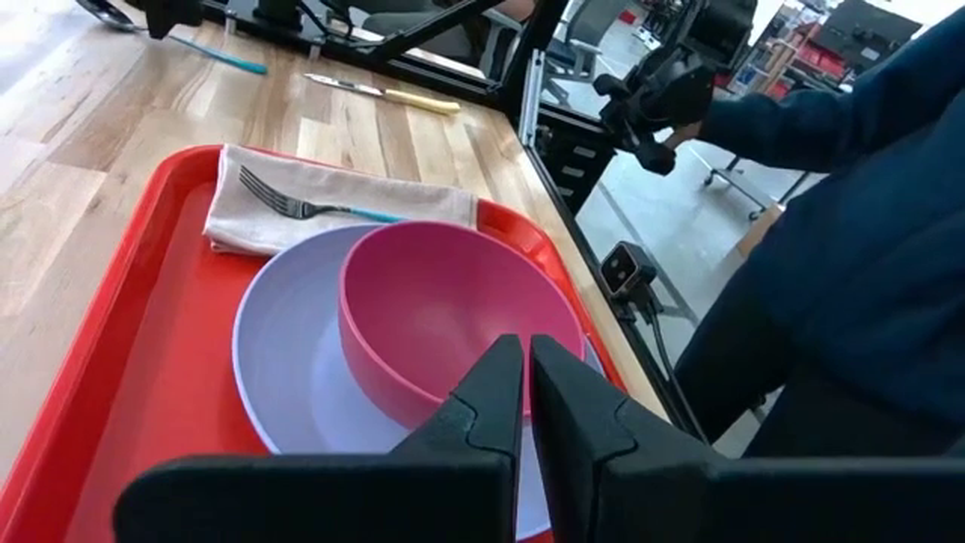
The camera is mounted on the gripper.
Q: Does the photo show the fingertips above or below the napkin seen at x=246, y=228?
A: Below
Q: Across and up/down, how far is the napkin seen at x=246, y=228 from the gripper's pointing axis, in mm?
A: 194 millimetres left, 38 millimetres down
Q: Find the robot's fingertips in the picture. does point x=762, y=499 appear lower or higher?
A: Lower
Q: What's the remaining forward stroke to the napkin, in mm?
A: Approximately 265 millimetres
